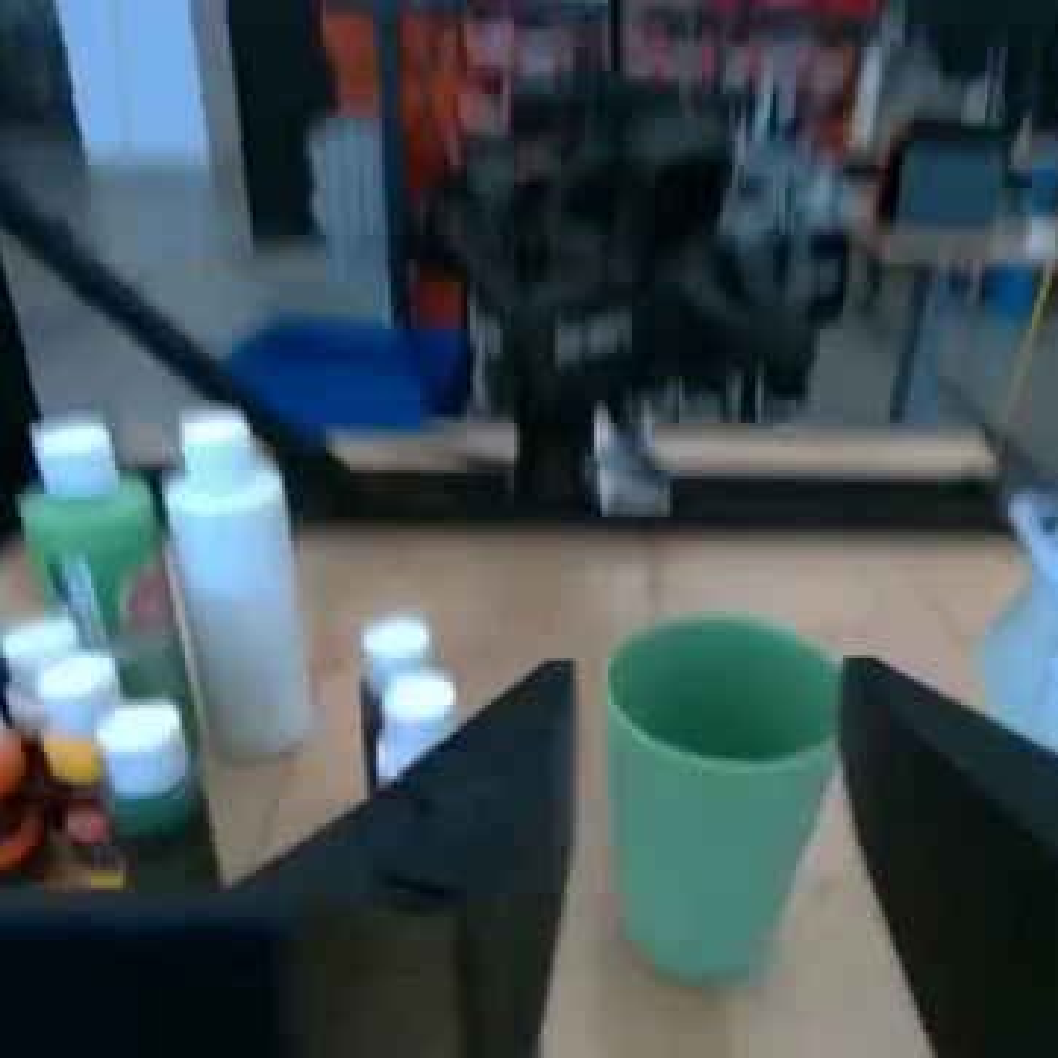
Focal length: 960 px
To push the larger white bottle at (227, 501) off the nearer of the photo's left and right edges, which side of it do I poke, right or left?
Right
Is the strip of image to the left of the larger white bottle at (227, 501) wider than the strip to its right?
No
